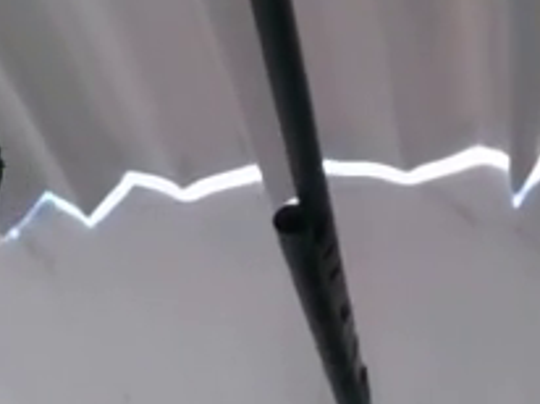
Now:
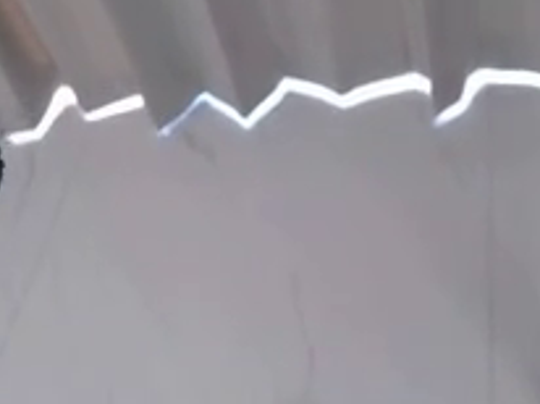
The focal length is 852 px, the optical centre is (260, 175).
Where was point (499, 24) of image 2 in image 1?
[327, 120]
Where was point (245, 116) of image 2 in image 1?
[88, 215]
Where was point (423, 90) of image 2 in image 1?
[261, 184]
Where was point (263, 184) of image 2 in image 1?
[99, 293]
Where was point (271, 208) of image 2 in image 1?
[106, 320]
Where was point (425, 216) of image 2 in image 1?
[260, 323]
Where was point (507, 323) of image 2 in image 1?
out of view
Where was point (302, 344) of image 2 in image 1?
out of view
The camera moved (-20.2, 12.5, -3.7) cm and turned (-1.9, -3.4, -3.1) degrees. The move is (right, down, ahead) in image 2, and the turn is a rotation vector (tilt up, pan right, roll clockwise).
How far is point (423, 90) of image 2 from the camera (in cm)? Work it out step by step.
Match in image 1: (261, 184)
Lens distortion: small
Without the rotation = (261, 184) rotated by (1.9, 3.4, 3.1) degrees = (312, 157)
Shift in x = 312 - 423 = -111 px
Pixels from centre = 312 - 260 = 52 px
Depth = (focal length * move right - pixels from centre * move ahead) / shift = (852 * (-20.2) - 52 * (-3.7)) / (-111) = (-17210.4 - (-192.4)) / (-111) = -17018 / (-111) = 153.3 cm
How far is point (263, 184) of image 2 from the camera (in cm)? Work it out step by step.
Match in image 1: (99, 293)
Lens distortion: small
Without the rotation = (99, 293) rotated by (1.9, 3.4, 3.1) degrees = (146, 256)
Shift in x = 146 - 263 = -117 px
Pixels from centre = 146 - 260 = -114 px
Depth = (focal length * move right - pixels from centre * move ahead) / shift = (852 * (-20.2) - (-114) * (-3.7)) / (-117) = (-17210.4 - 421.8) / (-117) = -17632.2 / (-117) = 150.7 cm
